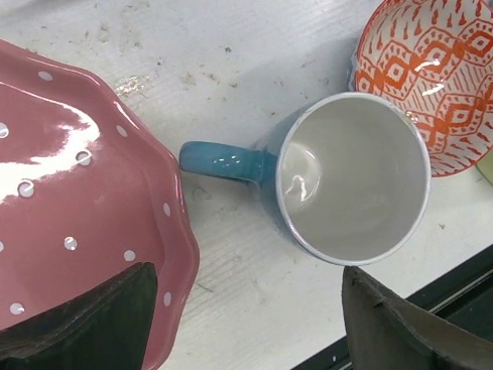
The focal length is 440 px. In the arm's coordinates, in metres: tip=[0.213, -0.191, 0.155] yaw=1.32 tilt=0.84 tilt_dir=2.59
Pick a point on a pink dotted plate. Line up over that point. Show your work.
Pink dotted plate: pixel (11, 192)
Where the gripper would land: (186, 228)
Error right in the image ≈ -0.092 m
Error up in the image ≈ 0.025 m
Image right, in the arm's axes = (cos(yaw), sin(yaw)) = (cos(1.32), sin(1.32)) = (0.248, 0.969)
Image up, in the arm's axes = (-sin(yaw), cos(yaw)) = (-0.969, 0.248)
Move = error right × image right + error up × image up = -0.092 × (0.248, 0.969) + 0.025 × (-0.969, 0.248) = (-0.047, -0.083) m
New position = tip + move = (0.213, -0.191) + (-0.047, -0.083) = (0.166, -0.274) m
Distance to move = √((-0.047)² + (-0.083)²) = 0.095 m
Lined up to begin with (within 0.02 m)? 0.095 ≥ 0.02, so no
